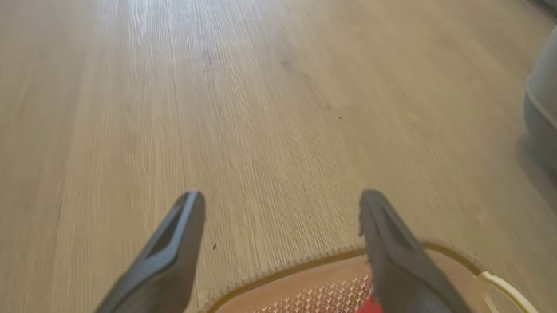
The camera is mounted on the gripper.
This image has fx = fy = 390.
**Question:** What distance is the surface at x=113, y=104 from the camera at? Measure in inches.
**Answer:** 30.1 inches

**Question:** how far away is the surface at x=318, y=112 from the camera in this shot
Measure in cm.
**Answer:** 75.8 centimeters

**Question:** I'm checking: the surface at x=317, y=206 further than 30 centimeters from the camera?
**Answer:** Yes

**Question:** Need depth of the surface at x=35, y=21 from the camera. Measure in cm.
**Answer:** 96.6 centimeters

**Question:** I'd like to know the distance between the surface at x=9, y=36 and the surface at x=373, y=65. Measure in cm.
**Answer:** 84.7 centimeters

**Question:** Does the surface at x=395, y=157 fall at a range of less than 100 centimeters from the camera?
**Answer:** Yes

